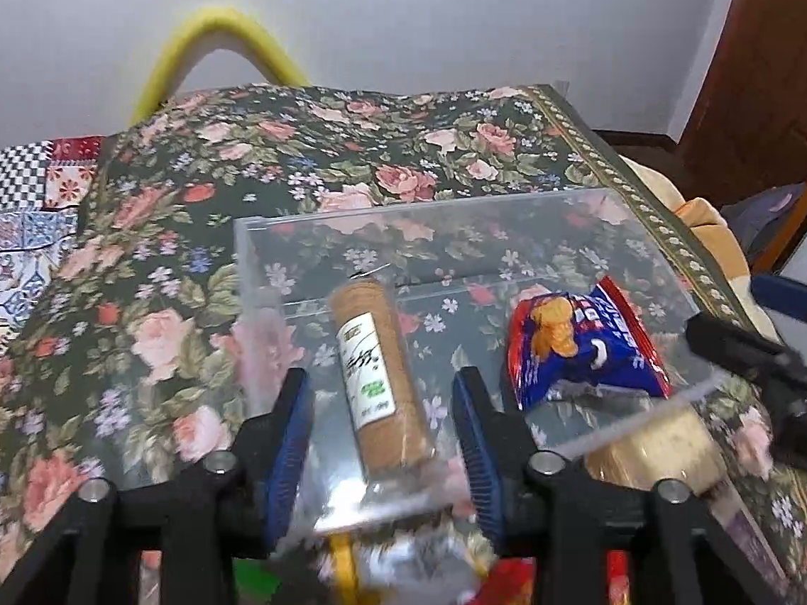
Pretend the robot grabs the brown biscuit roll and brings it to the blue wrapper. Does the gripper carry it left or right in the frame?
Right.
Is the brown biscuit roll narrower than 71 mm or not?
Yes.
